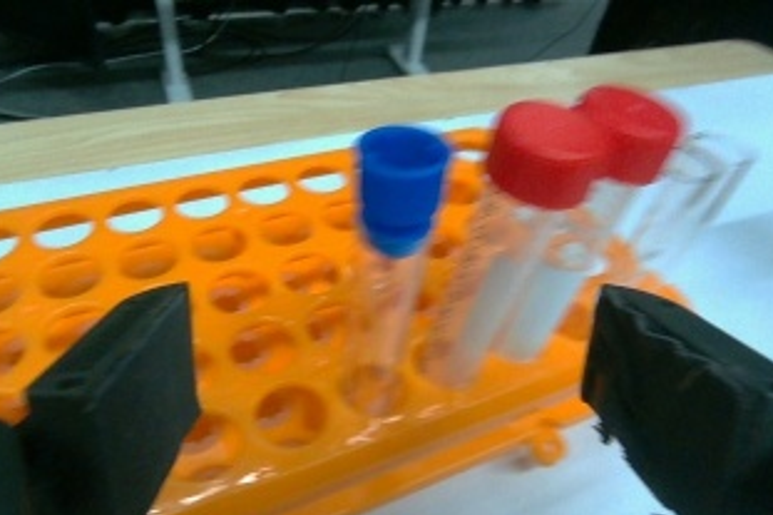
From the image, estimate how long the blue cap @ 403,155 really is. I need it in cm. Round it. 2 cm
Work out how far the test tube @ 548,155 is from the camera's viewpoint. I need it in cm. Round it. 9 cm
